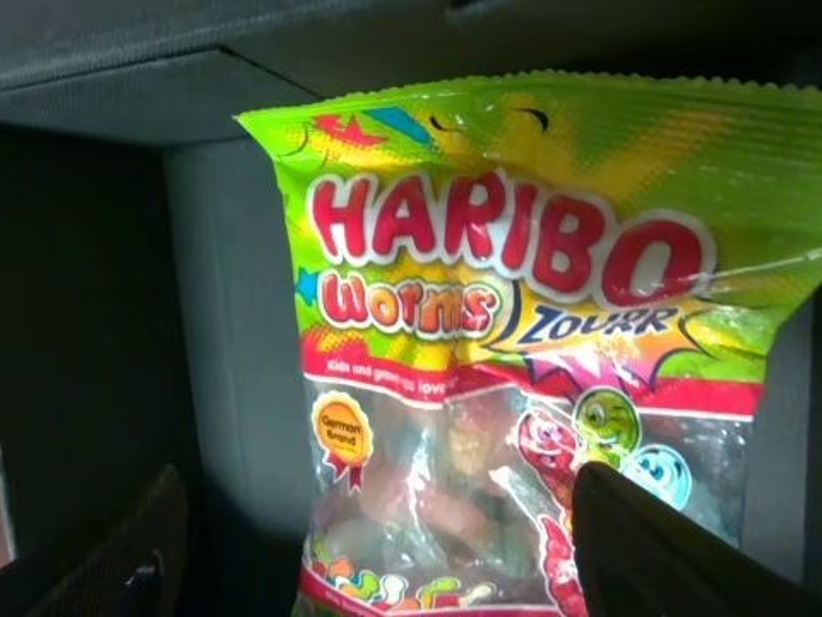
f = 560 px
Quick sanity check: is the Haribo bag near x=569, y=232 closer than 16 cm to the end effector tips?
Yep
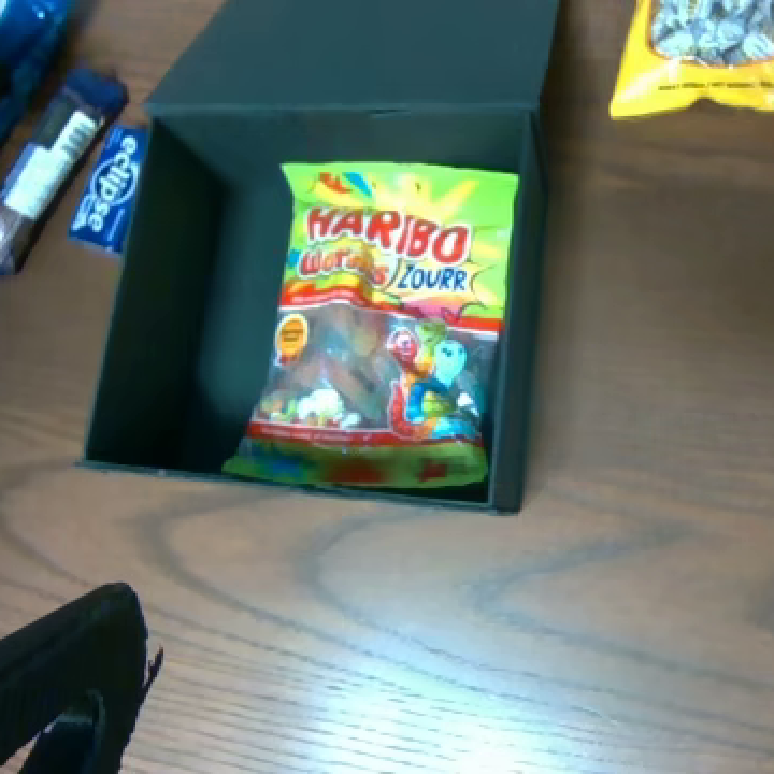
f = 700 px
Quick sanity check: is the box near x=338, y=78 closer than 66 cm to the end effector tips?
Yep
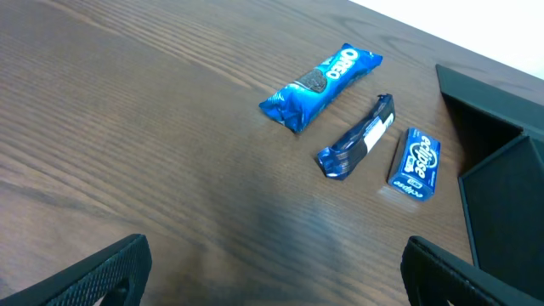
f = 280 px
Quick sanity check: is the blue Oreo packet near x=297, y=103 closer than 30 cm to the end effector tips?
Yep
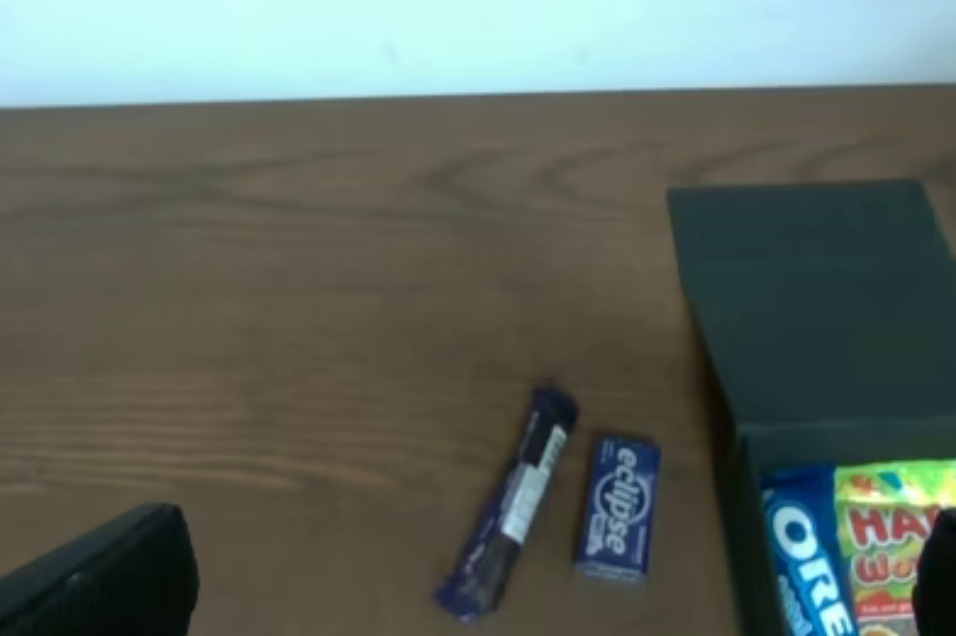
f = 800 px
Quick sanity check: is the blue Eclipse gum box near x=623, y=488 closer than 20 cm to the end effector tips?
Nope
